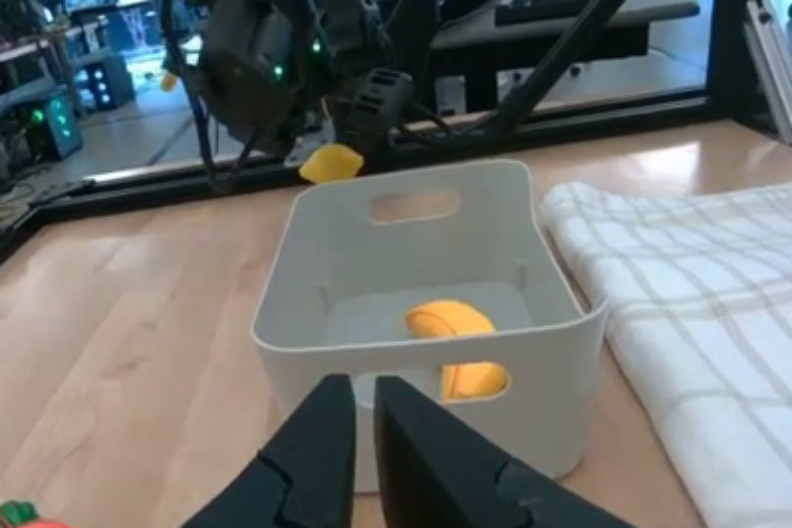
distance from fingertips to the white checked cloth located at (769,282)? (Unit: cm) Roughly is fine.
~32 centimetres
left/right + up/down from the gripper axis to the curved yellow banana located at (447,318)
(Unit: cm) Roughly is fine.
6 centimetres to the right, then 7 centimetres down
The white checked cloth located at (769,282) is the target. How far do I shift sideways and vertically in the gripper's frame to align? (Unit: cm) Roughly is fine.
23 centimetres to the right, then 5 centimetres down
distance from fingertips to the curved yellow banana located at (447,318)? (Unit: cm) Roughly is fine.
~23 centimetres
